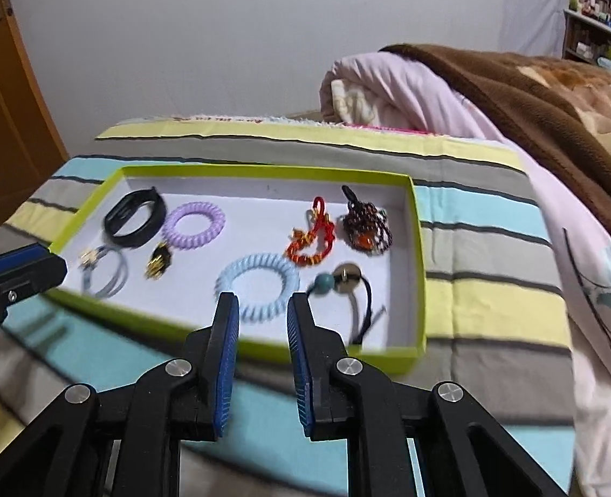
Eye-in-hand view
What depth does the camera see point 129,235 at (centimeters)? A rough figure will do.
24 cm
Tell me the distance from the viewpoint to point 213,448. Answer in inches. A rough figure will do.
6 in
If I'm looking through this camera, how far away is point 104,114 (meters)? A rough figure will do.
1.07 m
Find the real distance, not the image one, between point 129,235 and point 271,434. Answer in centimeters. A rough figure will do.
19 cm
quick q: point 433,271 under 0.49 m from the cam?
yes
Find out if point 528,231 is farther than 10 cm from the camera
yes
